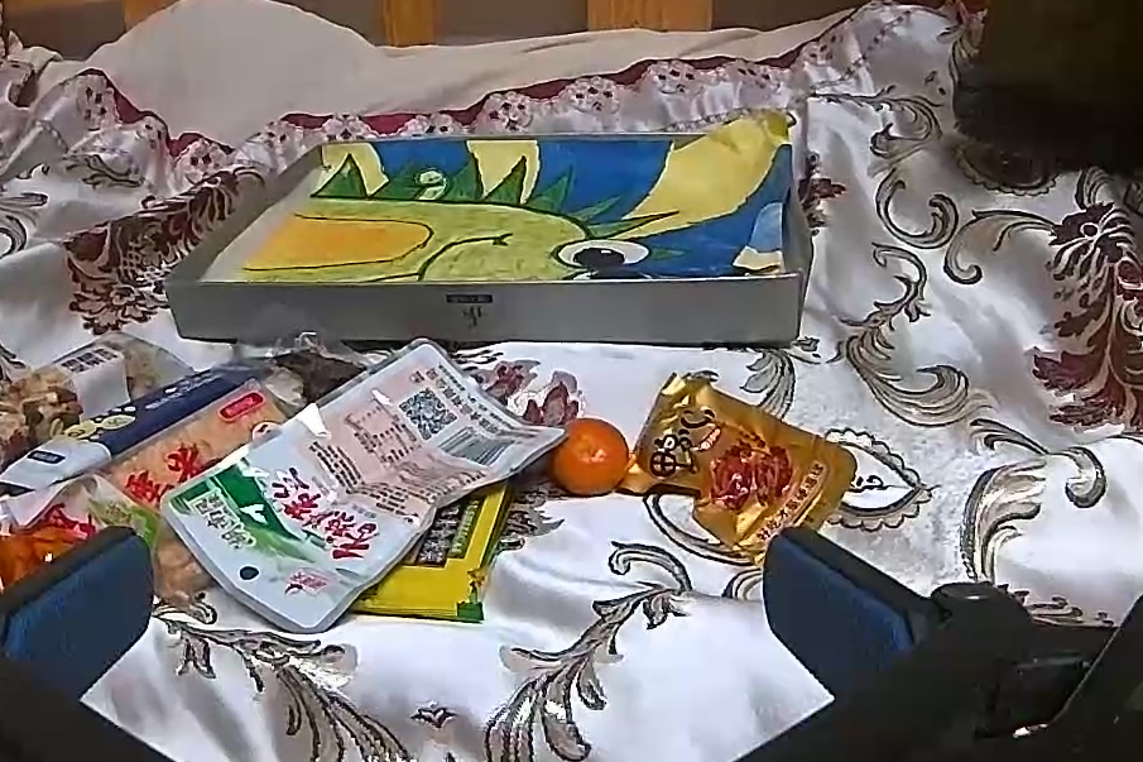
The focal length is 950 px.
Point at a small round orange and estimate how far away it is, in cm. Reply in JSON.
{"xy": [590, 455], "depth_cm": 38.2}
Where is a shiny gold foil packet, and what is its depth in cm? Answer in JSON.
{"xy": [745, 468], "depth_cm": 36.3}
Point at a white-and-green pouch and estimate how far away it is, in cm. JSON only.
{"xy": [347, 487], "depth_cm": 37.3}
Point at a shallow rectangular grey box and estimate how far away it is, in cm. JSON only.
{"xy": [486, 312], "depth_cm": 45.9}
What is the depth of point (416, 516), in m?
0.347
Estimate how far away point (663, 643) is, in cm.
26.9
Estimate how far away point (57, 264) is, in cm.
52.1
